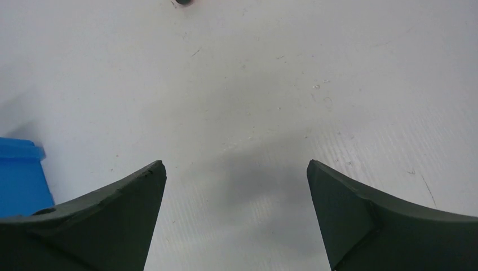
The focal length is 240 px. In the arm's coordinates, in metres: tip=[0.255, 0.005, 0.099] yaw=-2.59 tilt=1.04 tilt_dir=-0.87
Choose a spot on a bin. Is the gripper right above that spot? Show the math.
Bin: at (20, 175)
Where the gripper would land: (260, 169)
Error right in the picture ≈ -0.258 m
Error up in the picture ≈ -0.007 m
Picture right, in the arm's axes = (cos(yaw), sin(yaw)) = (cos(-2.59), sin(-2.59)) = (-0.852, -0.524)
Picture up, in the arm's axes = (-sin(yaw), cos(yaw)) = (0.524, -0.852)
Move = error right × picture right + error up × picture up = -0.258 × (-0.852, -0.524) + (-0.007) × (0.524, -0.852) = (0.216, 0.141) m
Goal = tip + move = (0.255, 0.005) + (0.216, 0.141) = (0.471, 0.146) m
Length of the move = √(0.216² + 0.141²) = 0.258 m
Lined up (within 0.02 m)? 0.258 ≥ 0.02, so no
